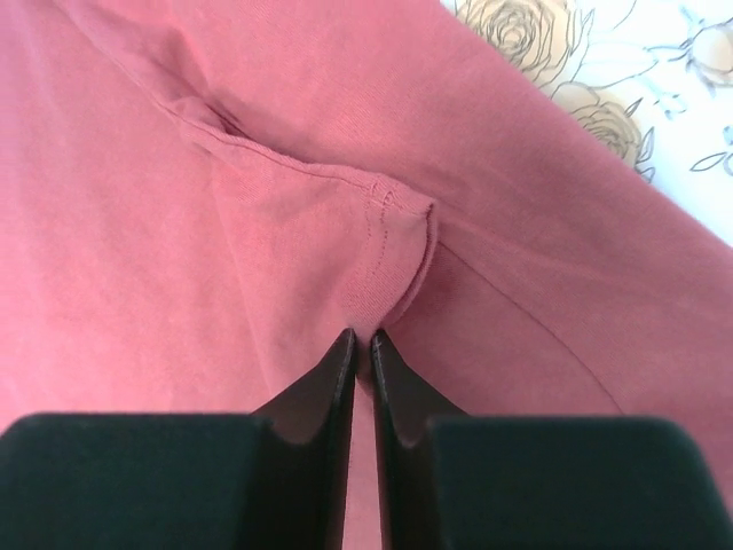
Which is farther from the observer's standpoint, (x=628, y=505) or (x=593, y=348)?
(x=593, y=348)

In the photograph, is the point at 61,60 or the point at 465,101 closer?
the point at 465,101

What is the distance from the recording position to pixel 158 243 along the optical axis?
0.607ft

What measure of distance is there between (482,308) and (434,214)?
0.035m

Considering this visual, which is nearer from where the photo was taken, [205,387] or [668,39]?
[668,39]

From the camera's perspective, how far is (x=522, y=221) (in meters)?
0.136

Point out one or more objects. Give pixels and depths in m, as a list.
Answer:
- dusty rose t-shirt (229, 264): 0.176 m

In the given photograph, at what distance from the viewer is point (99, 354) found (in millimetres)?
209

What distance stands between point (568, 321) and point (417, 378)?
6.6 centimetres

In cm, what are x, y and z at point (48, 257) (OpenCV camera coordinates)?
(-14.7, -1.1, 20.5)

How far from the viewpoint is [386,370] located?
104 mm

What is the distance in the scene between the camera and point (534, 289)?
0.140m

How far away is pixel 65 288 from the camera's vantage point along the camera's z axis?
0.674 ft

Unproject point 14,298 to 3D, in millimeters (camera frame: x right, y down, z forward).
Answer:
(-174, 9, 219)

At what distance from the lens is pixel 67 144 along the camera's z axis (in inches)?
7.49

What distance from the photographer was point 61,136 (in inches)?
7.49

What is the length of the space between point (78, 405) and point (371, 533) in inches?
6.18

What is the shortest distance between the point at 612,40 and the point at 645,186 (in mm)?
43
